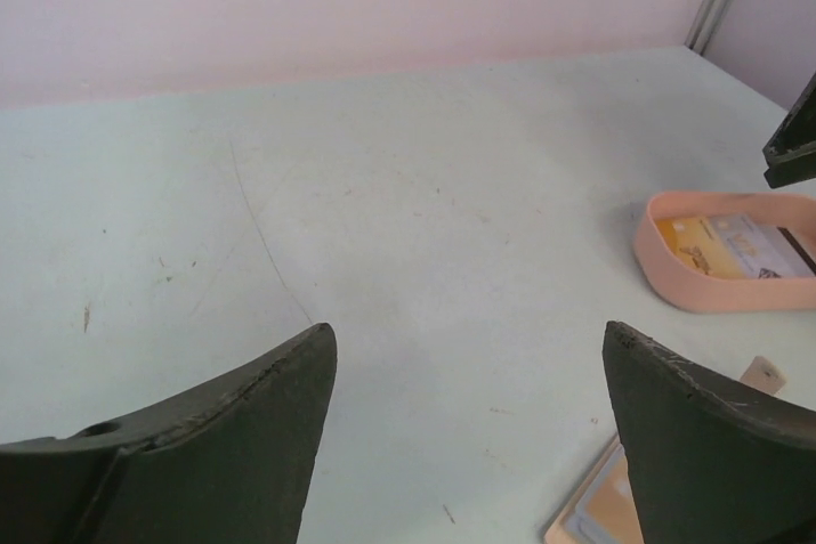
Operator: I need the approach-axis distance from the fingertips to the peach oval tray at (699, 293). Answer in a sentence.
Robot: The fingertips would draw even with the peach oval tray at (699, 293) after a forward move of 0.132 m.
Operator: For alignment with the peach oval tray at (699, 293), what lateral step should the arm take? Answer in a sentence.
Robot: Compared with the fingertips, the peach oval tray at (699, 293) sits off to the side by 0.163 m right.
